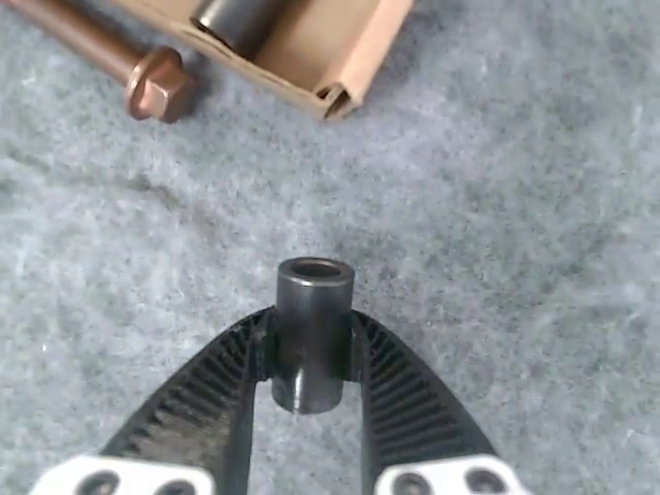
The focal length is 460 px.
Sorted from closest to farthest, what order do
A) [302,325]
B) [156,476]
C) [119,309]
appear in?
[156,476]
[302,325]
[119,309]

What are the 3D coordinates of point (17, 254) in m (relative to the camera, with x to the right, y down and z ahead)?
(-0.091, 0.002, 0.131)

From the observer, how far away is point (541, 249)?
0.467 ft

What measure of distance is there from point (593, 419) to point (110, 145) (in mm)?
167

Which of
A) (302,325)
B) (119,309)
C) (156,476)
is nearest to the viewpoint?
(156,476)

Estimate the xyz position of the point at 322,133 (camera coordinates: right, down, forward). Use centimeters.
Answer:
(-0.5, -3.3, 13.5)

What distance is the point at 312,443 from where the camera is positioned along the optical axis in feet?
0.461

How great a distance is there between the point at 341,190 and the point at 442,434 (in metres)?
0.075

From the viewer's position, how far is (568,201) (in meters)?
0.142

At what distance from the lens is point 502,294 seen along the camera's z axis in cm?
14.2

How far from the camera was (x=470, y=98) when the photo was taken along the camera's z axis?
0.138 m

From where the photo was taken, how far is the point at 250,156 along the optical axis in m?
0.135

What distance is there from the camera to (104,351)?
5.29 inches

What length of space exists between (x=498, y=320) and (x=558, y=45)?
8.4cm

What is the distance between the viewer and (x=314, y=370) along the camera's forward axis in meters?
0.114

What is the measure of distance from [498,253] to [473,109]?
0.043m

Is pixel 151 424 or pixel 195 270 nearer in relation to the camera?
pixel 151 424

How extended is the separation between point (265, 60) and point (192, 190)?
4.2cm

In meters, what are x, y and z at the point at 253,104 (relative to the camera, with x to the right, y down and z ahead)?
(-0.025, -0.041, 0.134)

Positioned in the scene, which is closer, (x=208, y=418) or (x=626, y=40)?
(x=208, y=418)

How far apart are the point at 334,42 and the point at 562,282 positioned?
9.9 cm

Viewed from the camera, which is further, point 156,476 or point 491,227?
point 491,227

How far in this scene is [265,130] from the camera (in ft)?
0.441
